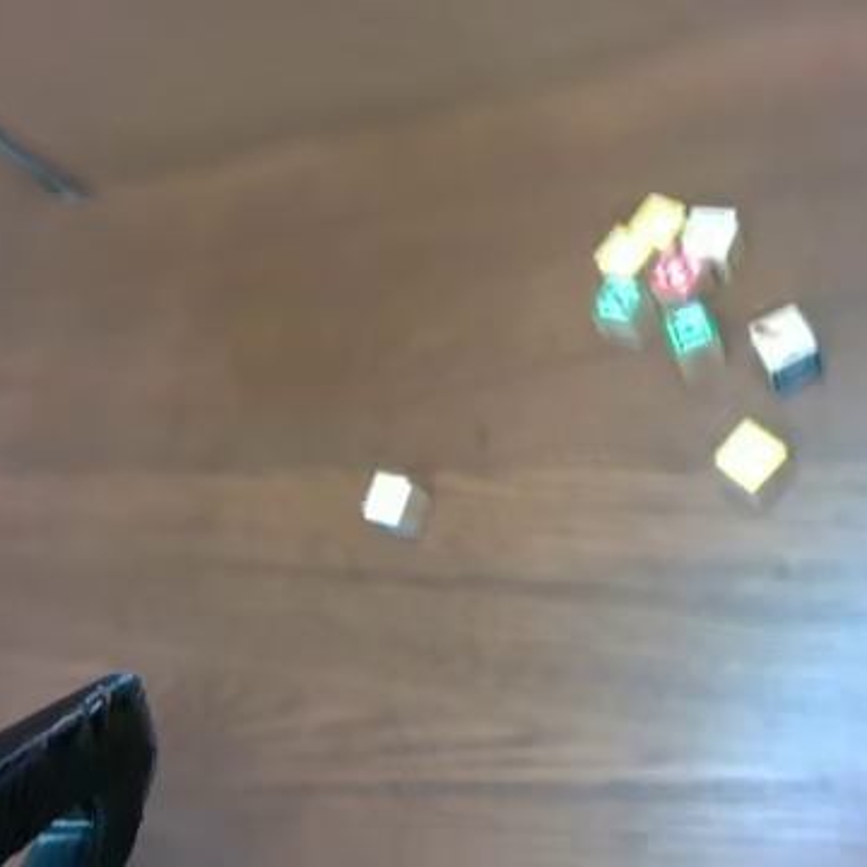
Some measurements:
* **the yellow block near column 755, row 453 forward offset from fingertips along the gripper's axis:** 31 cm
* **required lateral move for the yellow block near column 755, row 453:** right
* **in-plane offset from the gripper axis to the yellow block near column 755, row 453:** right 12 cm and down 12 cm
